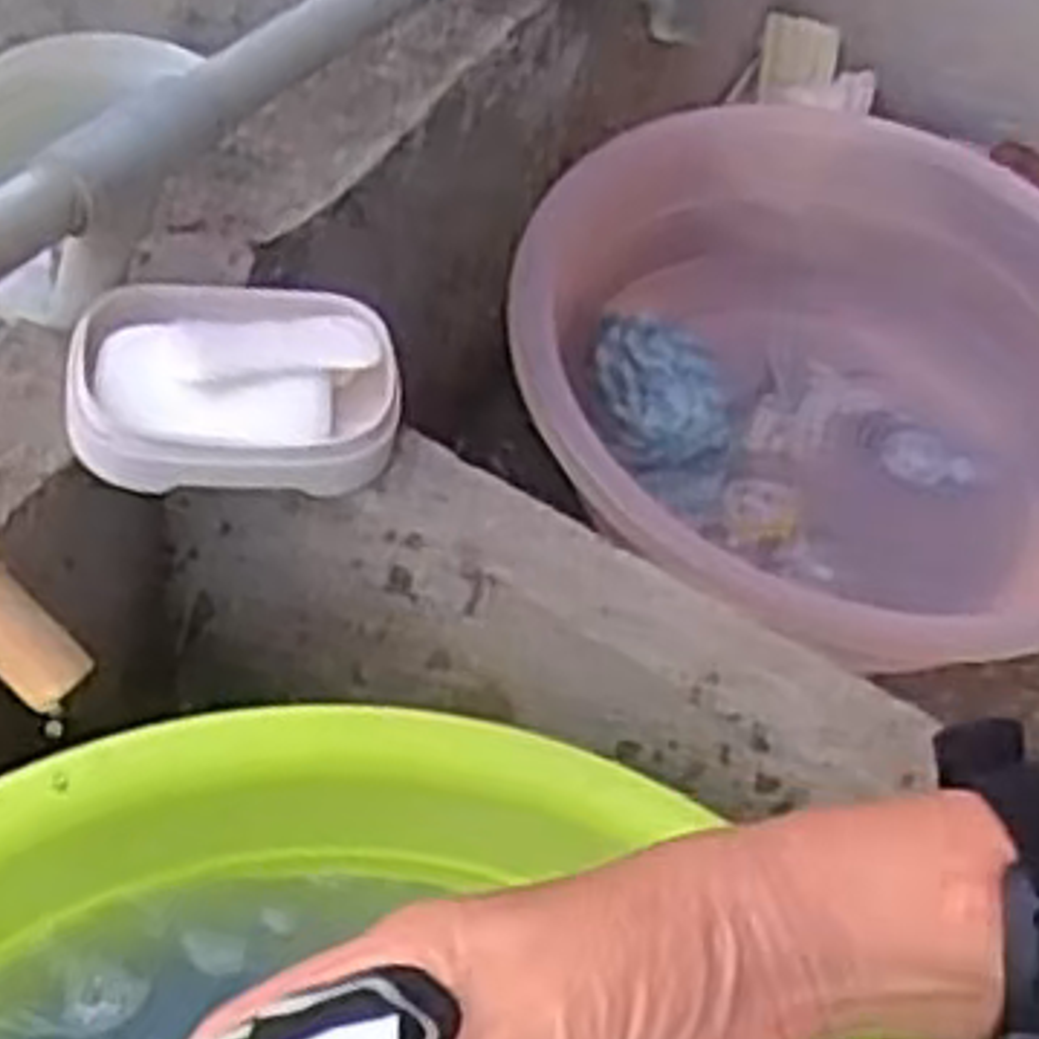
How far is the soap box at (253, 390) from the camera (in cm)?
66.5
